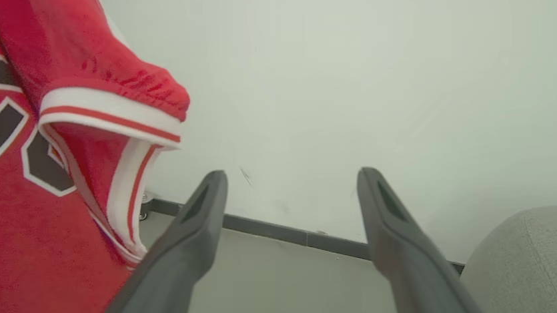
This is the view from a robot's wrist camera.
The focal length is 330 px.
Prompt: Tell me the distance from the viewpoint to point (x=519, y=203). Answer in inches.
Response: around 25.0 in

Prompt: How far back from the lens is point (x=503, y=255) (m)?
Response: around 0.415 m

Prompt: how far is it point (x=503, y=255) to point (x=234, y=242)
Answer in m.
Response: around 0.650 m

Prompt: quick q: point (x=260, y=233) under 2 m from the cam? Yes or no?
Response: yes

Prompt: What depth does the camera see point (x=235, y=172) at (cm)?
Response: around 82.9 cm

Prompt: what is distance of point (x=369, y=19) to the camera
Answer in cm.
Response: around 60.0 cm

